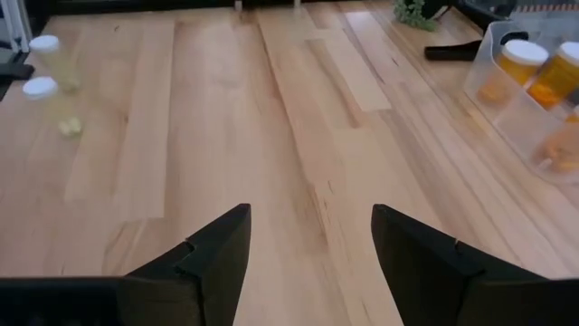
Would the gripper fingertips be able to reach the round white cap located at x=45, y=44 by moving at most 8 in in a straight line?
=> nope
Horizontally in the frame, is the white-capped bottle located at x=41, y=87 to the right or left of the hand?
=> left
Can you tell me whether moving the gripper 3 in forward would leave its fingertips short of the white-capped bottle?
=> yep
